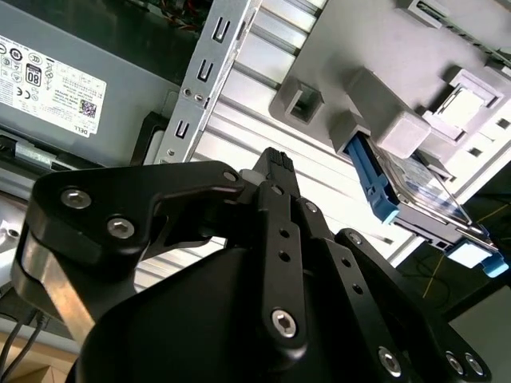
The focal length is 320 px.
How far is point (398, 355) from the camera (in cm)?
6.8
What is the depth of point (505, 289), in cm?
156.4
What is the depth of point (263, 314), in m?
0.064
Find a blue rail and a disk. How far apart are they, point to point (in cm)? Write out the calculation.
Blue rail: pixel (371, 176), depth ≈ 26.6 cm
Disk: pixel (423, 195), depth ≈ 25.8 cm
Difference in the image plane ≈ 4.3 cm
Depth difference = 26.6 − 25.8 = 0.8 cm
Total distance = √(difference in the image plane² + depth difference²) = √(4.3² + 0.8²) = 4.4 cm
